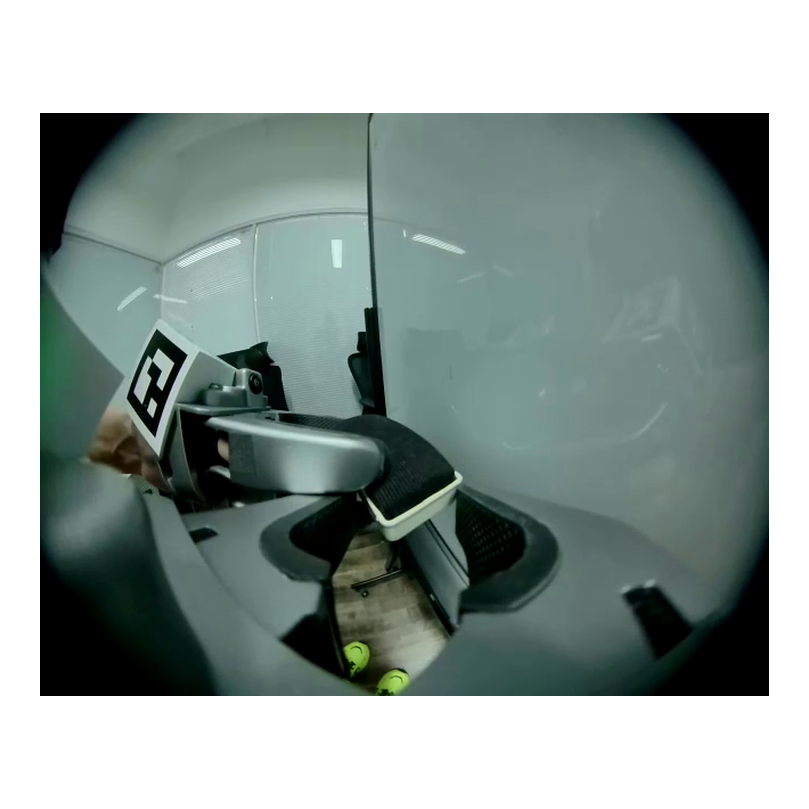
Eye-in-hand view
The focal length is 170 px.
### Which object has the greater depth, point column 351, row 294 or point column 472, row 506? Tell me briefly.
Point column 351, row 294, by depth.

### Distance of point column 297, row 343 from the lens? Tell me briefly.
Approximately 102.4 cm.

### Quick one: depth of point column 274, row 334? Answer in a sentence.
That's 94.9 cm.

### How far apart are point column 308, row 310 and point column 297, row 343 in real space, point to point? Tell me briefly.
23.3 cm or so.

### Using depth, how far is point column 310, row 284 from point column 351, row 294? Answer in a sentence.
My estimate is 29.0 cm.

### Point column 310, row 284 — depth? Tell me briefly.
Roughly 93.4 cm.

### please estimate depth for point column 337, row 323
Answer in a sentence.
I'd estimate 107.5 cm.

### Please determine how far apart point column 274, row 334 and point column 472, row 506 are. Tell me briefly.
~136.0 cm

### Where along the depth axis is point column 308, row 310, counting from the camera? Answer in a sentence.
It's roughly 98.3 cm from the lens.

